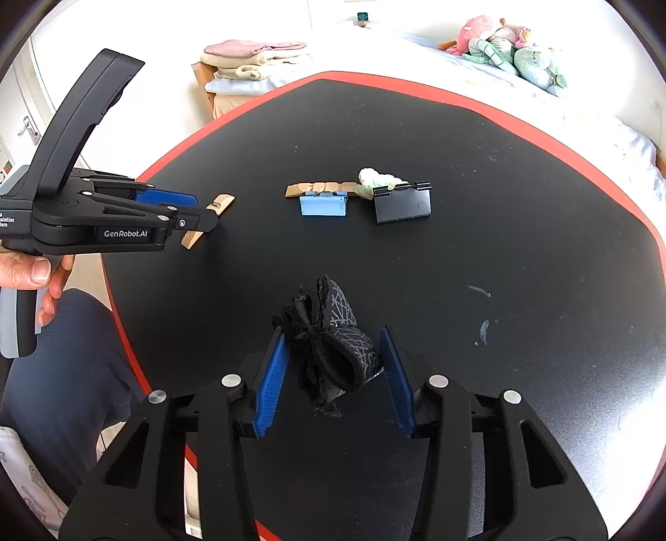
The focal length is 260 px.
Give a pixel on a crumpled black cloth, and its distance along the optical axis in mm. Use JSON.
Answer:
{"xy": [333, 345], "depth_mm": 91}

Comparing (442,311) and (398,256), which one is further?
(398,256)

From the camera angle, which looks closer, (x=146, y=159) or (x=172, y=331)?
(x=172, y=331)

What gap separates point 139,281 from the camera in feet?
0.554

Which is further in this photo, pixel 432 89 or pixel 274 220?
pixel 432 89

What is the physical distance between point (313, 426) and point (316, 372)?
3.6 cm

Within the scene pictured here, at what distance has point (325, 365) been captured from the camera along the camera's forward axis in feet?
0.298

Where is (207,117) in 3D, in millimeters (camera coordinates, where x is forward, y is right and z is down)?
(1166, -729, -888)

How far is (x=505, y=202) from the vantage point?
6.74 inches

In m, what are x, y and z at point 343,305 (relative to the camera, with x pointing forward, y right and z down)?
(0.106, 0.004, 0.015)

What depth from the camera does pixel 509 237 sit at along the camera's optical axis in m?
0.153

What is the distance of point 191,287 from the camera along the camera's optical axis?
15.9 cm

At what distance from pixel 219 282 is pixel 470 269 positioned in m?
0.162

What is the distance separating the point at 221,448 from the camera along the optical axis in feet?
0.145

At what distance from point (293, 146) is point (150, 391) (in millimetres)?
249

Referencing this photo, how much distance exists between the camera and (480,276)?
0.140 m

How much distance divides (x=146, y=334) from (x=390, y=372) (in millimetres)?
162

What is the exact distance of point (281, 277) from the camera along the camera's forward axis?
15.6cm
